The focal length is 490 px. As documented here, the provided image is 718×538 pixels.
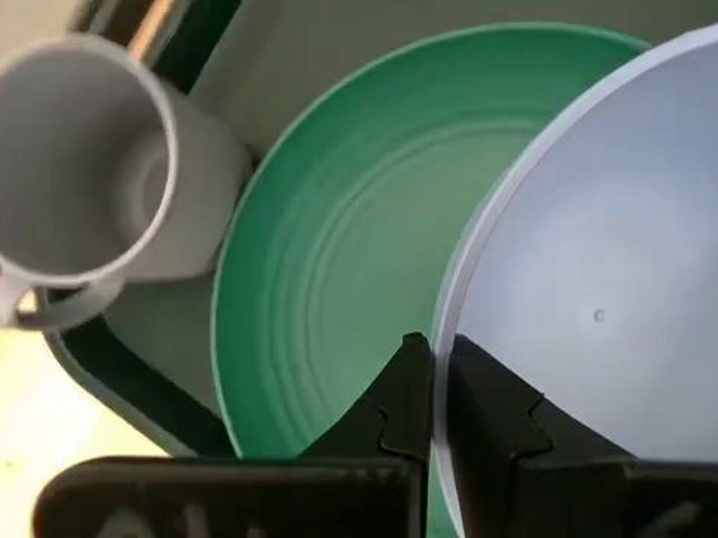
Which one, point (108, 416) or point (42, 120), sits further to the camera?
point (108, 416)

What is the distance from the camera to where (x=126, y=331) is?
264 millimetres

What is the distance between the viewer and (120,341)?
264mm

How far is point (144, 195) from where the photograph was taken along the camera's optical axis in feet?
0.854

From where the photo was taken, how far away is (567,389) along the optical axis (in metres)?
0.132

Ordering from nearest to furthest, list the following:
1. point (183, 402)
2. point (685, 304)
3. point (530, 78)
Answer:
point (685, 304), point (530, 78), point (183, 402)

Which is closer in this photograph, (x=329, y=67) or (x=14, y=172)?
(x=14, y=172)

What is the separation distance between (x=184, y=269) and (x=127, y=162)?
0.234 ft

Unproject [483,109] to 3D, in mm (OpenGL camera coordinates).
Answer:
(60, 76, -230)

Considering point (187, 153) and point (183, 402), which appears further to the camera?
point (183, 402)

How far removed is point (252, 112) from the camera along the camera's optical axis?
0.259 m

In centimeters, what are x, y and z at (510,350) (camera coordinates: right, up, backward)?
(4.0, -2.2, -12.7)

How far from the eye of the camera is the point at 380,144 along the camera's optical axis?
0.235 metres

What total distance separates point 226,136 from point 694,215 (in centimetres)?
18.3

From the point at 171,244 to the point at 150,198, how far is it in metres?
0.087

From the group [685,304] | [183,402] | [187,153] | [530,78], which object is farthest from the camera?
[183,402]

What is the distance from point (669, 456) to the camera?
0.132 metres

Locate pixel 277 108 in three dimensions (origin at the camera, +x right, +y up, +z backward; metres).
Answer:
(-0.043, 0.085, -0.257)

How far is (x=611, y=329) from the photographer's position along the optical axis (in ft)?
0.436

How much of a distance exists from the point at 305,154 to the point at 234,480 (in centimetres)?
20.3

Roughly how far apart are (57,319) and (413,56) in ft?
0.655

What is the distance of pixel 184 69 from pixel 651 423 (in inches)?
10.31

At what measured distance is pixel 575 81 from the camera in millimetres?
211
